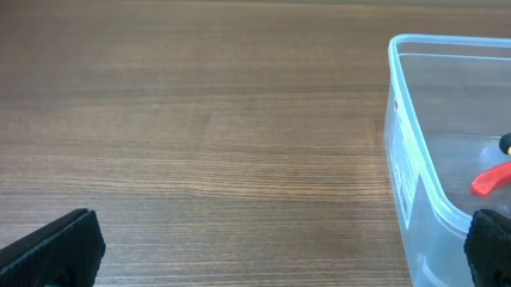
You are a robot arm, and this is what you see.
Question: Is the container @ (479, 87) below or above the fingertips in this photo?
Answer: above

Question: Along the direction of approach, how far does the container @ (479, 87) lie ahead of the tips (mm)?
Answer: 227

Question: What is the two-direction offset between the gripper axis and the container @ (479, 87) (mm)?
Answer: 163 to the right, 71 down

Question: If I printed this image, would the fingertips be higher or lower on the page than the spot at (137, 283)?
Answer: higher

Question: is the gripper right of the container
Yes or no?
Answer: no

